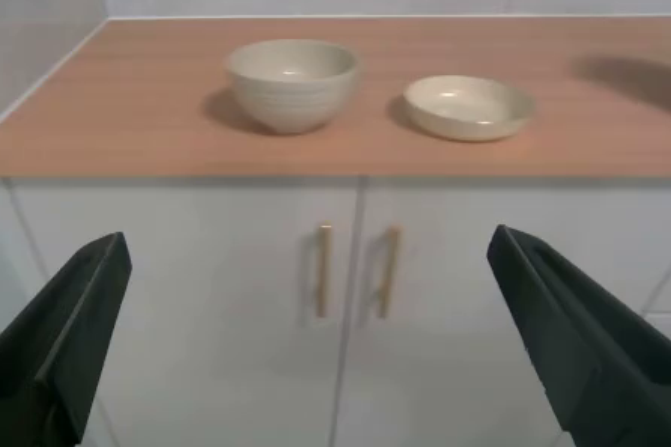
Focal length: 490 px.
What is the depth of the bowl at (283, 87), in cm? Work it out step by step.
Actual span ≈ 12.3 cm
Endpoints: (232, 87), (352, 87)
Apparent span = 352 − 232 = 120 px
Depth = focal length × actual span / apparent span = 490 × 12.3 / 120 = 50.2 cm
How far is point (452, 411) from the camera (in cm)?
81.8
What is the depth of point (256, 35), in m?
0.820
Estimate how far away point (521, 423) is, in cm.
84.1
